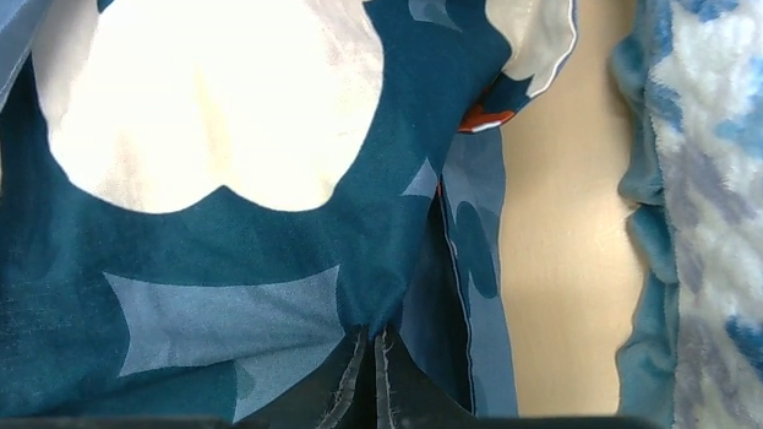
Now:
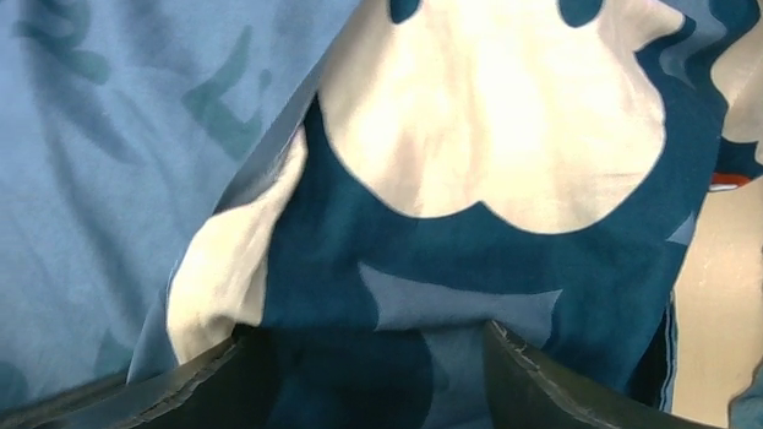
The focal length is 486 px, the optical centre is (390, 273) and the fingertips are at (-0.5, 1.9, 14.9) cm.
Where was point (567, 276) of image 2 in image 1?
[338, 250]
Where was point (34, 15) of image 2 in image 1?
out of view
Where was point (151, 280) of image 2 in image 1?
out of view
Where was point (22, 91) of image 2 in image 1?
out of view
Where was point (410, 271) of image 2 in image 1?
[166, 272]
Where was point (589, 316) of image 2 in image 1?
[360, 289]
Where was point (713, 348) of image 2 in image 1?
[592, 301]
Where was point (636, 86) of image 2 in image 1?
[341, 37]
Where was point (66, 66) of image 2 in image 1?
out of view
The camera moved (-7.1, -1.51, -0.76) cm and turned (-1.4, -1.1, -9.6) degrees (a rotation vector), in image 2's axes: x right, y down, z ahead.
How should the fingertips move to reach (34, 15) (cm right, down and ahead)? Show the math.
Same point in image 1: out of view, so can't triangulate
Depth ≈ 19.0 cm
Right of the camera ≈ -14.1 cm
Down from the camera ≈ -10.2 cm
From the fingertips = (right, down, depth) - fingertips = (-14.1, -10.2, 19.0) - (-0.5, 1.9, 14.9) = (-13.6, -12.1, 4.1) cm
Would the fingertips close on that exact spot? no
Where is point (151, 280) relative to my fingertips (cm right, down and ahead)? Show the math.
Same point in image 1: out of view, so can't triangulate
Depth ≈ 17.7 cm
Right of the camera = (x - centre x) × depth / focal length = (151 - 390) × 17.7 / 486 = -8.7 cm
Down from the camera = (y - centre y) × depth / focal length = (280 - 273) × 17.7 / 486 = 0.3 cm
From the fingertips = (right, down, depth) - fingertips = (-8.7, 0.3, 17.7) - (-0.5, 1.9, 14.9) = (-8.2, -1.6, 2.8) cm
Would the fingertips close on that exact spot? no
